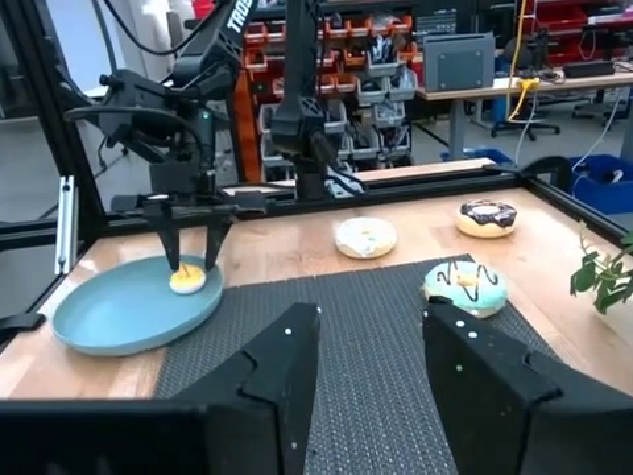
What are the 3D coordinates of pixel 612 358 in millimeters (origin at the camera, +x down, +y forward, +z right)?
(104, 356, 255)

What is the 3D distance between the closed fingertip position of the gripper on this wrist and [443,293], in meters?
0.34

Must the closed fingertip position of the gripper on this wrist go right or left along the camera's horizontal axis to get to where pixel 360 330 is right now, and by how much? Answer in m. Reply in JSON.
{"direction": "right", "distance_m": 0.031}

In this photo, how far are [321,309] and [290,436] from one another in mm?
398

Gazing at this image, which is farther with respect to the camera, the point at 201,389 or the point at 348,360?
the point at 348,360

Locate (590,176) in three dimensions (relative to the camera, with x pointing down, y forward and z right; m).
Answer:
(-0.368, 2.503, 1.646)

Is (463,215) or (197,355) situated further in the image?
(463,215)

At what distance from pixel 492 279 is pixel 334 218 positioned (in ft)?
0.99

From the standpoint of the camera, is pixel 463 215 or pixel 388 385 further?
pixel 463 215

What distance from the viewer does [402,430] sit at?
0.32 metres

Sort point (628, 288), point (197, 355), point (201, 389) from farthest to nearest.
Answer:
point (197, 355) > point (628, 288) > point (201, 389)

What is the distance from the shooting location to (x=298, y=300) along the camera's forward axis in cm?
48.4

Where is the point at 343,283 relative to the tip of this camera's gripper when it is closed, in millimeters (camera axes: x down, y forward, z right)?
(35, 401, 19)

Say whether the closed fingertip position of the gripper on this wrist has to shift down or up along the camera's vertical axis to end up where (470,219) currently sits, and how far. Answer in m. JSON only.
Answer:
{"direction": "up", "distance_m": 0.043}

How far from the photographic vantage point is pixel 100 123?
46.5 centimetres

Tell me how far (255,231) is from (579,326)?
0.45 m

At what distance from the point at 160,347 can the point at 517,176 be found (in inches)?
24.34

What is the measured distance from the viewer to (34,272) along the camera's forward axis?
2456 mm

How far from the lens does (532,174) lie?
0.71 m

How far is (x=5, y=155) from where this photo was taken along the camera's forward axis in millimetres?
3921

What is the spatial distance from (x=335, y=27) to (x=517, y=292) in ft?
6.16

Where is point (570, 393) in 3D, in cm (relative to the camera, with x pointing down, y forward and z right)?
(2.2, 5.8, 3.6)

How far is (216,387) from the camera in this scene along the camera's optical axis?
6.2 cm

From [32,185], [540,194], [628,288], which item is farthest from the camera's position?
[32,185]

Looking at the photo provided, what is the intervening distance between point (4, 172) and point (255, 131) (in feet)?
8.07

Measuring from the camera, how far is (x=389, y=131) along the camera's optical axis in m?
2.30

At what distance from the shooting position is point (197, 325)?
17.77 inches
